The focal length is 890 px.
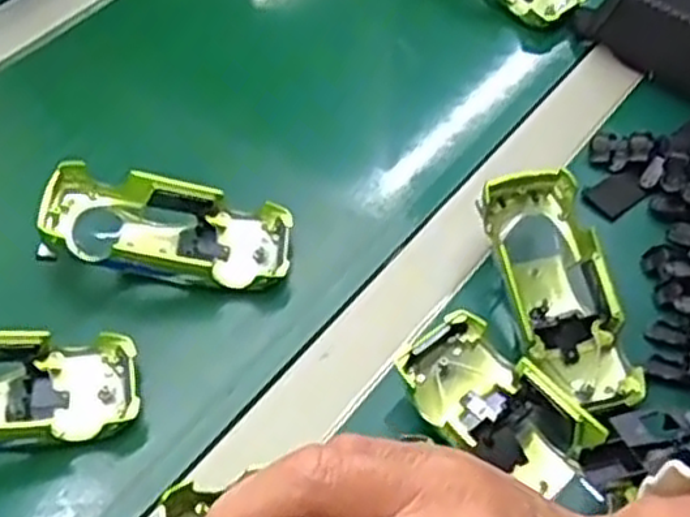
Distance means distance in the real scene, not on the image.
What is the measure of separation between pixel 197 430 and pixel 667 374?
0.242 metres

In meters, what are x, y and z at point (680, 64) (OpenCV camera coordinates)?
(0.218, -0.126, 0.572)

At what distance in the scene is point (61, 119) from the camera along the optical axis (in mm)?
595

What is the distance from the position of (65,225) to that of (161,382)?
104 mm

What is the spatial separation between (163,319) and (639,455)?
0.260 m

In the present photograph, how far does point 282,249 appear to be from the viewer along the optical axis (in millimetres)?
505

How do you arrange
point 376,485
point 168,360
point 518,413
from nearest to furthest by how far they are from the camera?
point 376,485
point 518,413
point 168,360

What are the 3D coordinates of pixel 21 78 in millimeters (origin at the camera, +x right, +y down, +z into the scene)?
(-219, -122, 607)

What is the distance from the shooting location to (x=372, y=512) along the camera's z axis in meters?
0.229

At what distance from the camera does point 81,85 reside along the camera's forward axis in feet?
2.008

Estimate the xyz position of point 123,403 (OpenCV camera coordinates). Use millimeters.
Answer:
(-111, 73, 449)

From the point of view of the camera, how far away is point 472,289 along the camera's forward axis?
1.648ft

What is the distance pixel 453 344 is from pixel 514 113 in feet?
0.637

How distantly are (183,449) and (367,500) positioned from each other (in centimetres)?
23.3

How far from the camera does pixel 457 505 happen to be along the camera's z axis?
0.753 ft

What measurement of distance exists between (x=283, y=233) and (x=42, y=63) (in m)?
0.236

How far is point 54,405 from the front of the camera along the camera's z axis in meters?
0.446

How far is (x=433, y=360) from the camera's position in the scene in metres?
0.440

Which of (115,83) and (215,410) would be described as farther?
(115,83)

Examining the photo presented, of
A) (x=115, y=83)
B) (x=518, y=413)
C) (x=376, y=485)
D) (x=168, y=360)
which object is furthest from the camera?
(x=115, y=83)

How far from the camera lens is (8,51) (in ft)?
2.025

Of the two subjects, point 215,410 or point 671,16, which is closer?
point 215,410
